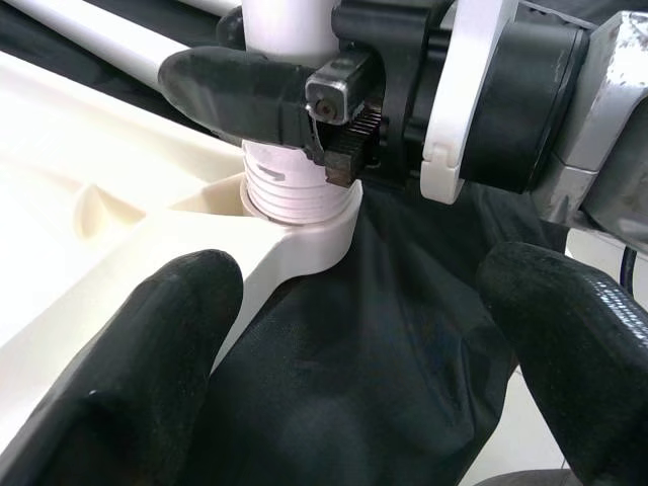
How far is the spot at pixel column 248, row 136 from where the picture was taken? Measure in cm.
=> 12.8 centimetres.
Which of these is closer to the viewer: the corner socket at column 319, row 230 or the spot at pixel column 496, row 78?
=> The spot at pixel column 496, row 78.
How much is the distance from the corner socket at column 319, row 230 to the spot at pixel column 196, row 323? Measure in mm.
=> 123 millimetres.
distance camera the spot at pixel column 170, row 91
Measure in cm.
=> 13.5 centimetres.
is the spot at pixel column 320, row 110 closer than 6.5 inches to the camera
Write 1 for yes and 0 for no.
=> 1
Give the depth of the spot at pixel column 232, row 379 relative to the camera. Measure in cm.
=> 18.9 centimetres.
